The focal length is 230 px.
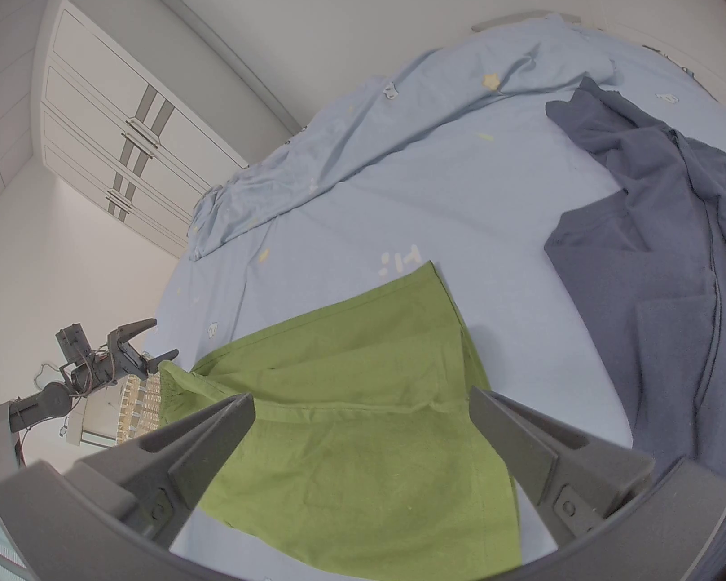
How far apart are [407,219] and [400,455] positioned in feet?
0.811

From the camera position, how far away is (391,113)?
35.3 centimetres

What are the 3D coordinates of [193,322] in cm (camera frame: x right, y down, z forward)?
(-42.7, 8.5, 50.3)

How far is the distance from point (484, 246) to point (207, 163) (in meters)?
1.358

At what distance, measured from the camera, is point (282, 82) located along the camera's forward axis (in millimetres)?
994

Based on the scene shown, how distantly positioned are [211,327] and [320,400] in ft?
1.154

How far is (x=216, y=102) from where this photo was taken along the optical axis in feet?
2.670

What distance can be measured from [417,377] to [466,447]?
6.4cm

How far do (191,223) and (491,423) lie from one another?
1.214 meters

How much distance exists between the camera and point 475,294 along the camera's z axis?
0.193 metres

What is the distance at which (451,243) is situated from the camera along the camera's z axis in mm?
229

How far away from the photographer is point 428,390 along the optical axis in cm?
16.8

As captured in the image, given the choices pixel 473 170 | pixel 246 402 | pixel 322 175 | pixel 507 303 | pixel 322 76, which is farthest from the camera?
pixel 322 76

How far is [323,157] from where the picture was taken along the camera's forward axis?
0.417 metres

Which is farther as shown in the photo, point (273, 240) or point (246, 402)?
point (273, 240)

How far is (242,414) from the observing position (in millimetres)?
78

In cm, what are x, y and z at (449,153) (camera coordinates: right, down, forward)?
(12.7, -19.7, 29.4)

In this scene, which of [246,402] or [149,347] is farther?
[149,347]

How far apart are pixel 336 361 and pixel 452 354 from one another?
11.0 cm

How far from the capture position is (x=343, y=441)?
0.179 m

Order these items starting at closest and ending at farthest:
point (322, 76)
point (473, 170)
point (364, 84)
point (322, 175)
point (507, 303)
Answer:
point (507, 303), point (473, 170), point (322, 175), point (364, 84), point (322, 76)

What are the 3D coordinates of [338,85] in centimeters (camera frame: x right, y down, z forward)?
(-13.1, -114.4, 102.3)

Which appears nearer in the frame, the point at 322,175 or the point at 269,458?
the point at 269,458
